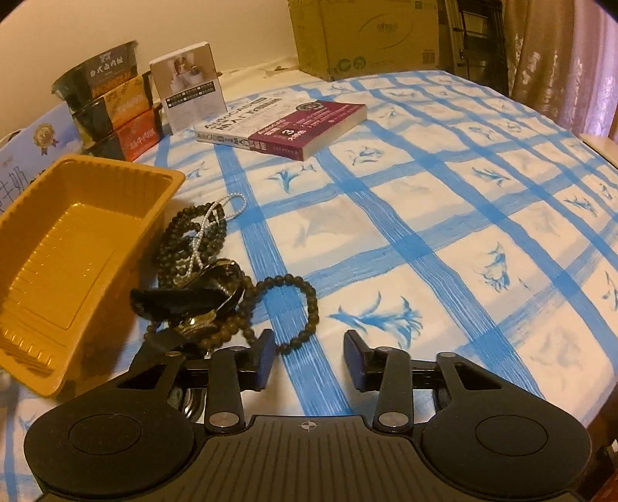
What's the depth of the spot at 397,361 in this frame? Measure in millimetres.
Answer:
~85mm
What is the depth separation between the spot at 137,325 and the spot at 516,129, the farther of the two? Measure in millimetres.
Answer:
~189mm
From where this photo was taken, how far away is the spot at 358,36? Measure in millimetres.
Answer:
~603mm
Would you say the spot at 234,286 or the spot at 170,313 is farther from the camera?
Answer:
The spot at 234,286
